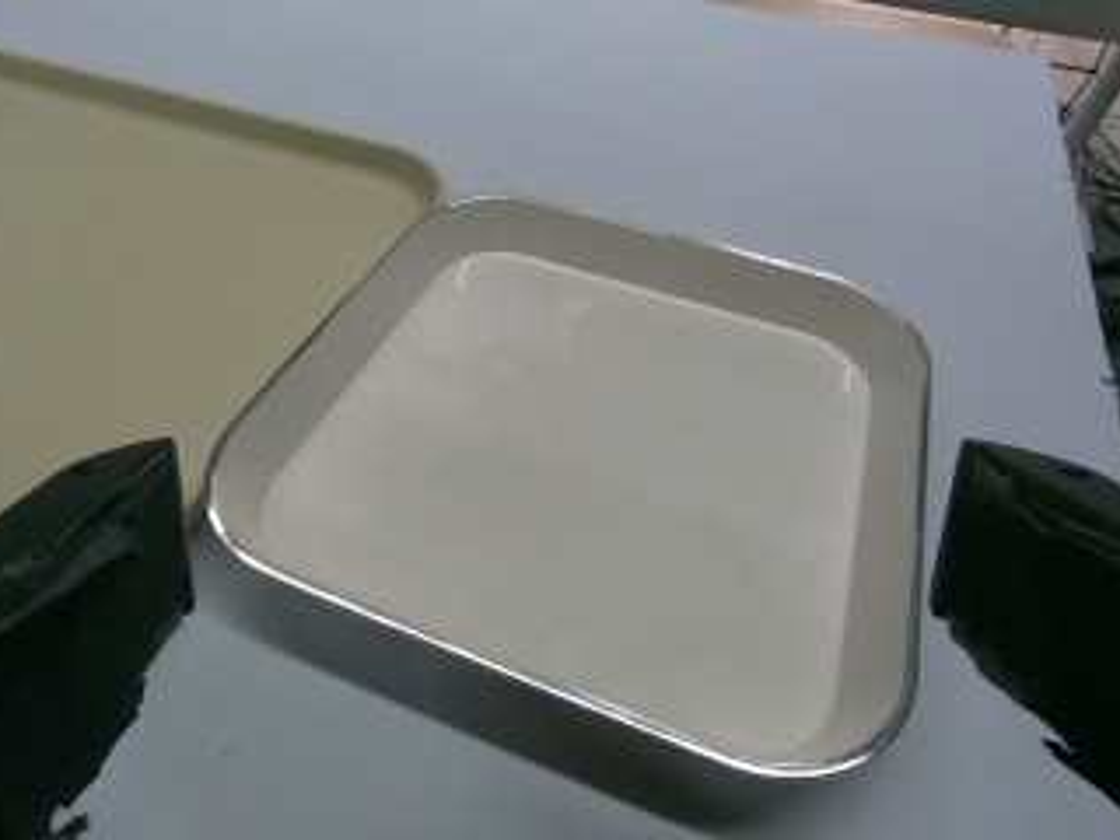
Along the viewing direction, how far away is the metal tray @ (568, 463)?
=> 7.8 inches
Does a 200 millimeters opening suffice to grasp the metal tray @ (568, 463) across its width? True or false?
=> true
